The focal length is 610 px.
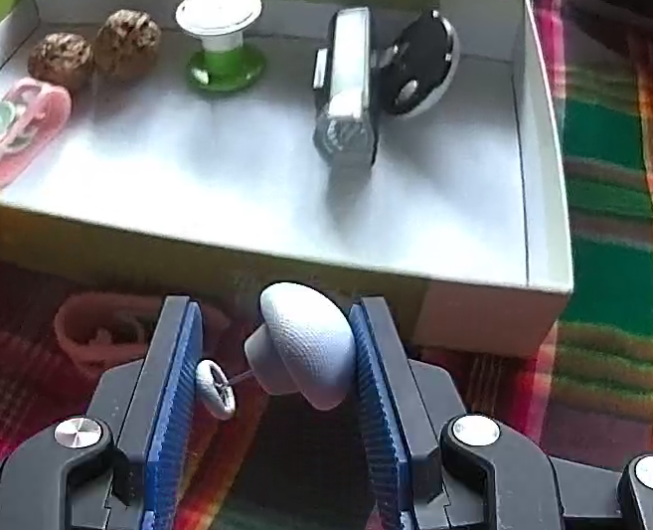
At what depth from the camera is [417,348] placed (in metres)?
0.18

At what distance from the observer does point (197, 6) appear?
0.22m

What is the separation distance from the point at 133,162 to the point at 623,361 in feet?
0.60

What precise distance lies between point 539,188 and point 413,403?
0.405 feet

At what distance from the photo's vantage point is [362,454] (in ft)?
0.52

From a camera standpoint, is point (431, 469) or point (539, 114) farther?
point (539, 114)

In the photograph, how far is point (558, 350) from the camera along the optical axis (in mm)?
176

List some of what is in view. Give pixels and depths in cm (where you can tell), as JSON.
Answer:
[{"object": "small pale rounded knob", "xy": [308, 356], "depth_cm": 10.7}, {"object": "wire ring", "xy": [216, 386]}]

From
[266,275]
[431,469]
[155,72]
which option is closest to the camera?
[431,469]

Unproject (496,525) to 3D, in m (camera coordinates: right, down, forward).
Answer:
(0.021, 0.032, 0.068)

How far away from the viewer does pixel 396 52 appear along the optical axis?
0.22m

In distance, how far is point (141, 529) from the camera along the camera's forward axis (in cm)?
7.0

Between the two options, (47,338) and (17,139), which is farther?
(17,139)

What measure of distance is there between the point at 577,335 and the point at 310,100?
13.5 cm

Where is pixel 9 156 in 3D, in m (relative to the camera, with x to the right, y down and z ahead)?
(-0.121, -0.038, 0.209)

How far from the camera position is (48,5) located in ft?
0.86

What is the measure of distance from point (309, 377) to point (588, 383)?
0.338 feet

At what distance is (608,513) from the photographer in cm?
7.4
